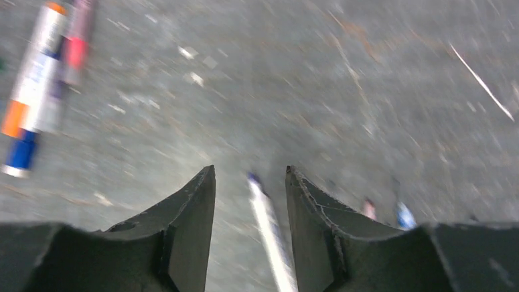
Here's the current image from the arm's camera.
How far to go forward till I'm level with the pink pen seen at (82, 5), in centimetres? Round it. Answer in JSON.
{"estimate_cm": 18}

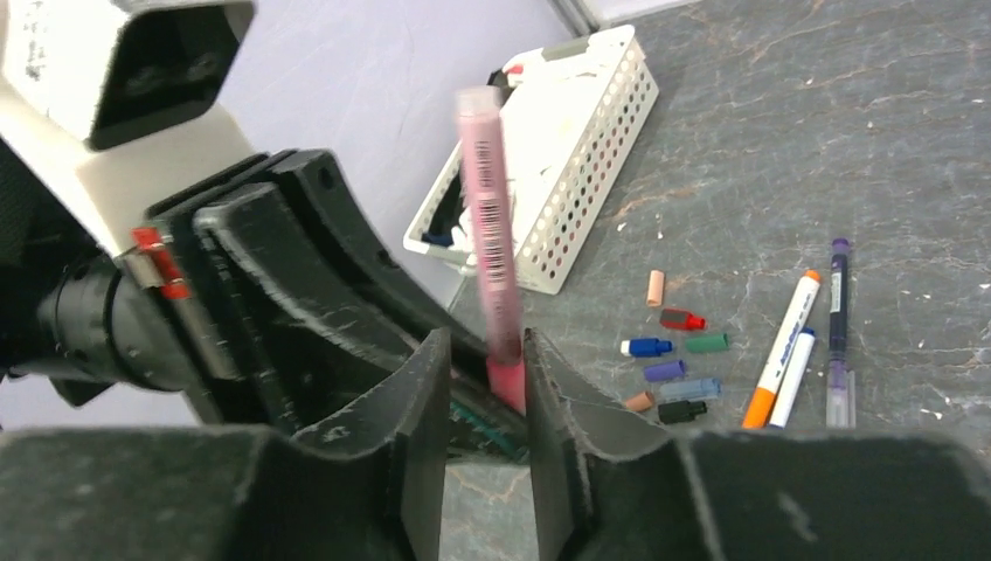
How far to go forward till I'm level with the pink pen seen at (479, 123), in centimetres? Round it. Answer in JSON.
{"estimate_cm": 2}

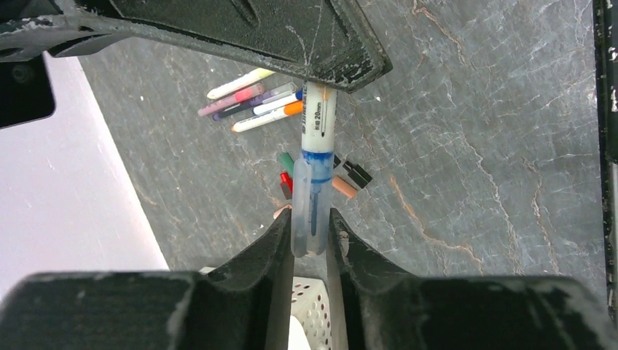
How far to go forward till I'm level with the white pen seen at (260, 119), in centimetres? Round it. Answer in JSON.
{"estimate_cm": 22}

